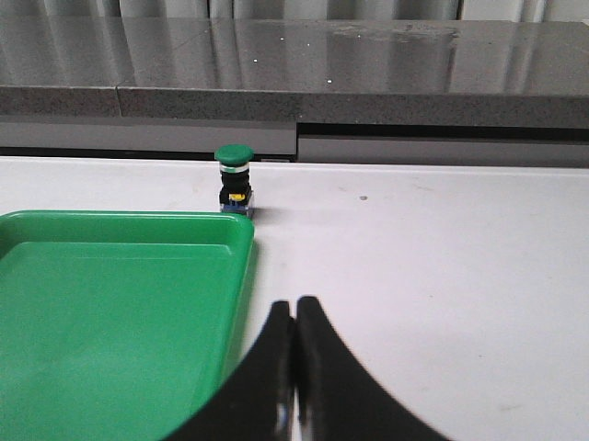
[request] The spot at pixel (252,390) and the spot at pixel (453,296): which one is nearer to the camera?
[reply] spot at pixel (252,390)
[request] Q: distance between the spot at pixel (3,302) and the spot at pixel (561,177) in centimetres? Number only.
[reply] 60.7
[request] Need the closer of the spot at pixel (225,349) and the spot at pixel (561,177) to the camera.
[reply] spot at pixel (225,349)
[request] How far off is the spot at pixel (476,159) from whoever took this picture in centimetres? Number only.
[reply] 59.0
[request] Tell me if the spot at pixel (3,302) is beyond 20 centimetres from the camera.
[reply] yes
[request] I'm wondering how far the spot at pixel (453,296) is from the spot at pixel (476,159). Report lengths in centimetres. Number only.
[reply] 27.6
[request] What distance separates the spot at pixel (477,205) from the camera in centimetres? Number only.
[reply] 50.3
